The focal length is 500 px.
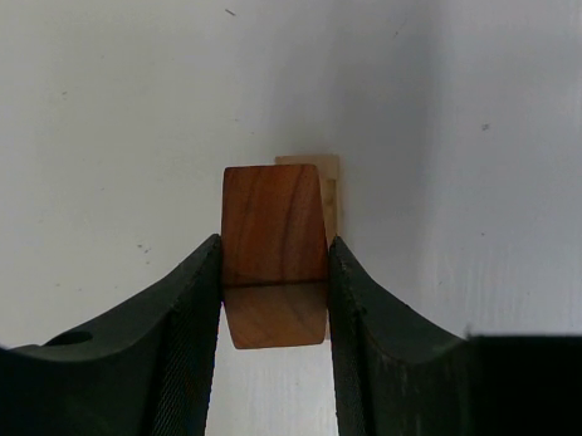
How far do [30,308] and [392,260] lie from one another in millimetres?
225

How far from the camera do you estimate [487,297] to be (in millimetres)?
269

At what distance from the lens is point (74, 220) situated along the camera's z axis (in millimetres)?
306

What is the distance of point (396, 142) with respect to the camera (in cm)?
27.4

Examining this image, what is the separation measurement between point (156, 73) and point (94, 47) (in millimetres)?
44

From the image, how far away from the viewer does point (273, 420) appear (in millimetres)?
291

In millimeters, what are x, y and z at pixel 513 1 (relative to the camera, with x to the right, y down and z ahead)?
(122, -118, 261)

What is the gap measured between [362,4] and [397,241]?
136 mm

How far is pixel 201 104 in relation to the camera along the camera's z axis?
290 millimetres

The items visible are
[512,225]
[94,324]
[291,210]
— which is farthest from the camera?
[512,225]

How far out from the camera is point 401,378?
0.050 m

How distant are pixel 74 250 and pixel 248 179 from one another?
197 millimetres

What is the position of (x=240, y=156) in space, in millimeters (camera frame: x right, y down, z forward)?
(-29, -36, 288)

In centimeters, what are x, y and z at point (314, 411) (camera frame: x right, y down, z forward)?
(1.4, 11.0, 28.7)

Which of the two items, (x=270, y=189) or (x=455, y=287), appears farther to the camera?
(x=455, y=287)

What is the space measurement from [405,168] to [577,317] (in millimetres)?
120

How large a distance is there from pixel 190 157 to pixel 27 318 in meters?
0.147

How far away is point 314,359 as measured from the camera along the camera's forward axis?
286 mm

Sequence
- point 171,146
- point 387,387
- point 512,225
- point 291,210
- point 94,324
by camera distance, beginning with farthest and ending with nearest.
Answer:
point 171,146 → point 512,225 → point 291,210 → point 94,324 → point 387,387

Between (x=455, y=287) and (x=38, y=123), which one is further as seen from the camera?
(x=38, y=123)

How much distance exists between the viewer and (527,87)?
261mm

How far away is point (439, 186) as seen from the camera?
27.1 centimetres
